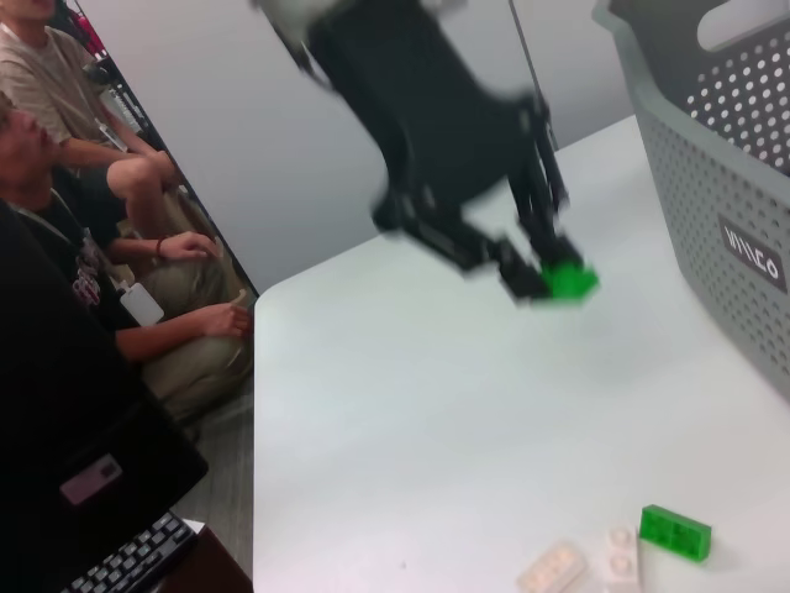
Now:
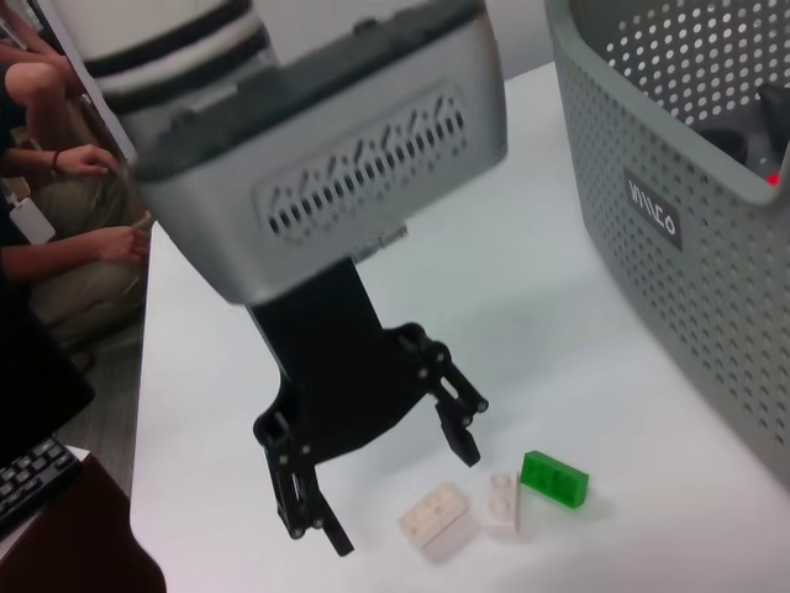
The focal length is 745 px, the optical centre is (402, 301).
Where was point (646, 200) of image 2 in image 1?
[744, 246]
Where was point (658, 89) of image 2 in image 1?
[744, 135]
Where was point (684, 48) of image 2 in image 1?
[766, 93]
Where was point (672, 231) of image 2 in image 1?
[775, 275]
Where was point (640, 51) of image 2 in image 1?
[721, 100]
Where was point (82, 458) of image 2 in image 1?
[198, 531]
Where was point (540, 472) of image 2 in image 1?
[659, 526]
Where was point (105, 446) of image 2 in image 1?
[213, 520]
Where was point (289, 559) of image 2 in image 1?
out of view
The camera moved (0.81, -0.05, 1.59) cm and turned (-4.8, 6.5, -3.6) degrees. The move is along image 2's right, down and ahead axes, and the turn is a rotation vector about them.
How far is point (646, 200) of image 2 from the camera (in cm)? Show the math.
Match in image 1: (744, 246)
Lens distortion: small
With the camera's turn undone = (744, 246) rotated by (4.8, -6.5, 3.6) degrees = (653, 205)
Shift in x = 653 − 646 = 7 px, too small to triangulate
Estimated depth ≈ 35.0 cm
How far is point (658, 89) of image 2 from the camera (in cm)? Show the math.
Match in image 1: (744, 135)
Lens distortion: small
With the camera's turn undone = (744, 135) rotated by (4.8, -6.5, 3.6) degrees = (663, 96)
Shift in y = 96 − 89 = 7 px, too small to triangulate
Estimated depth ≈ 51.2 cm
